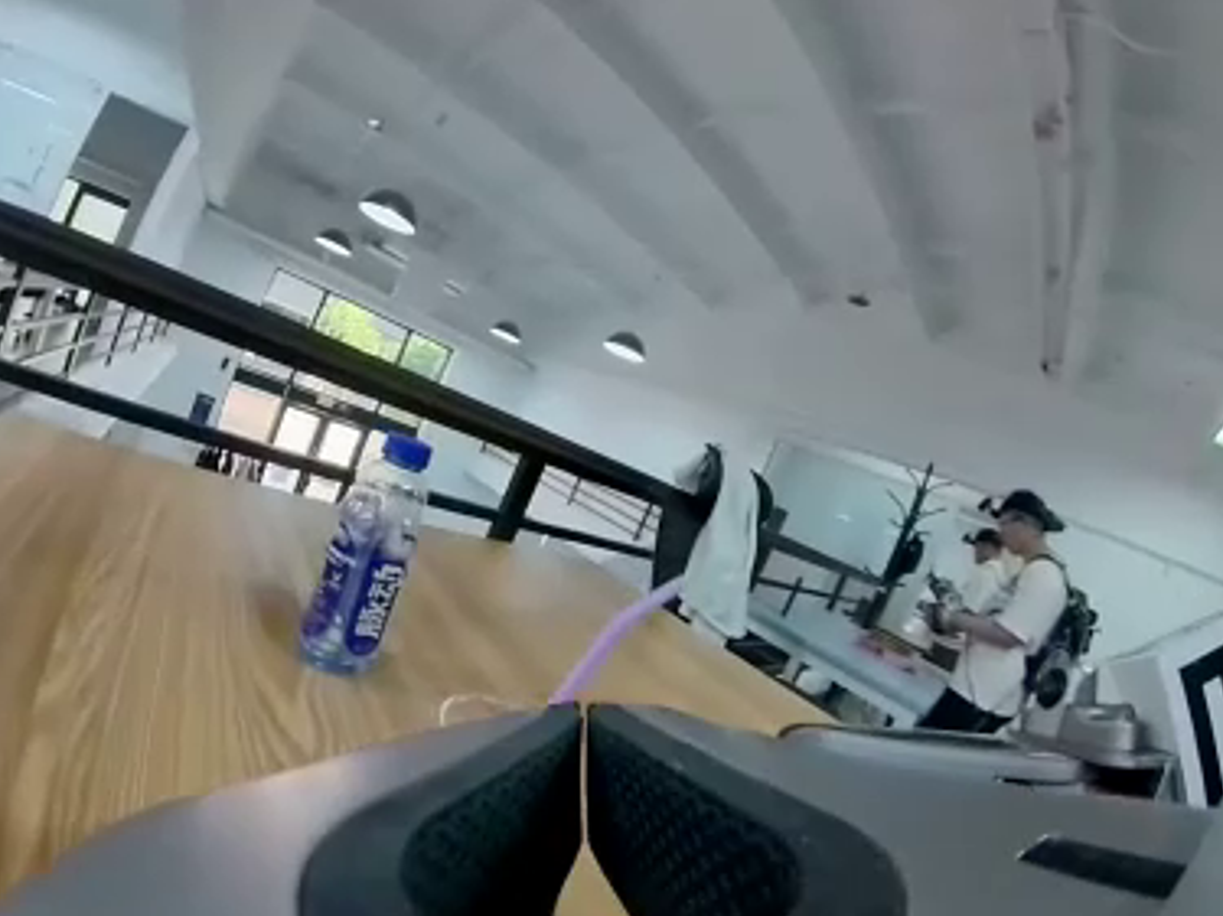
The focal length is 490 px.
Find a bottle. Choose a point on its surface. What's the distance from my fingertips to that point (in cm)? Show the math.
Where the fingertips would meet: at (611, 700), depth ≈ 11.0 cm
Bottle: at (360, 555), depth ≈ 37.2 cm
Ahead = object depth - fingertip depth = 37.2 - 11.0 = 26.2 cm
Right of the fingertips ≈ -18.1 cm
Down from the fingertips ≈ 1.2 cm
Distance = √(ahead² + right² + down²) = √(26.2² + (-18.1)² + 1.2²) = 31.9 cm
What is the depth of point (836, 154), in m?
3.12
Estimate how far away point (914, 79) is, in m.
2.10
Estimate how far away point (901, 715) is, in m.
1.25
